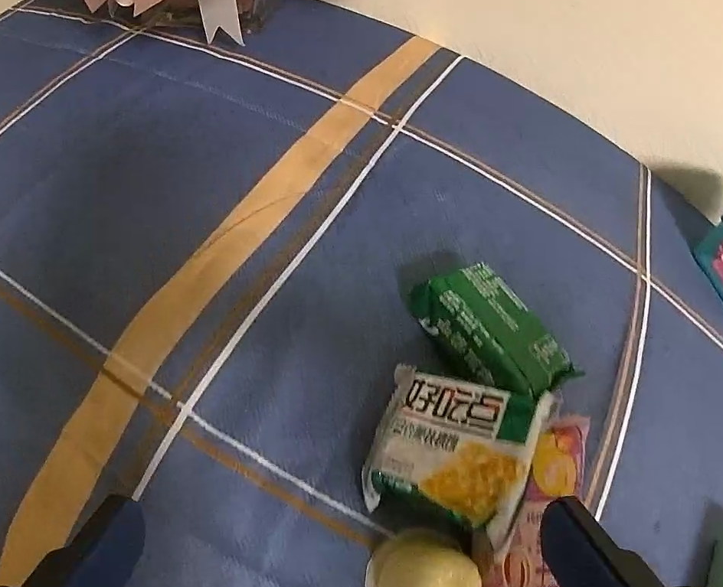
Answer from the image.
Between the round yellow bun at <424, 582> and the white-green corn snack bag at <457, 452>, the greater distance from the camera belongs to the white-green corn snack bag.
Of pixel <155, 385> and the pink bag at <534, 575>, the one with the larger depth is pixel <155, 385>.
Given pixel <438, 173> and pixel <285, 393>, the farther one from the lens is pixel <438, 173>.
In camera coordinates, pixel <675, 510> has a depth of 20.9 cm.
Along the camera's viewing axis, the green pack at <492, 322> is 20.7 cm out.
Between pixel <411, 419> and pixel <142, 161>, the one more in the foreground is pixel <411, 419>.
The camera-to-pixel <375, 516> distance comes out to 17.8 cm.
